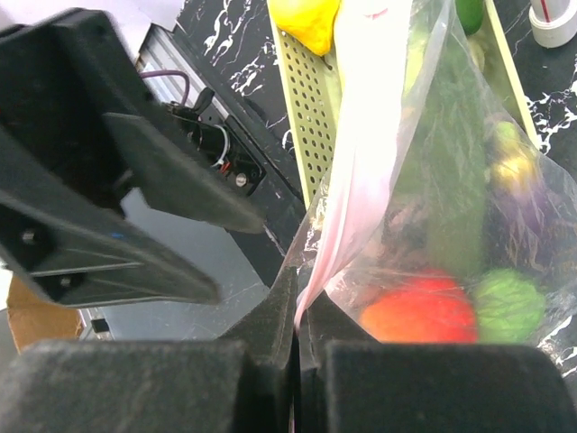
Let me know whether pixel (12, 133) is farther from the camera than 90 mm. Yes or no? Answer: yes
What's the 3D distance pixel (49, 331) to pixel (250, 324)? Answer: 1461 mm
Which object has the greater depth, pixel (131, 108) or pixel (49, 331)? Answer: pixel (49, 331)
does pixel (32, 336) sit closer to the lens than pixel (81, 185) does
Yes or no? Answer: no
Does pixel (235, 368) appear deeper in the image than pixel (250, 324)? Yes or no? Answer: no
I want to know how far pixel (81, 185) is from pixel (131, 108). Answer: 46 mm
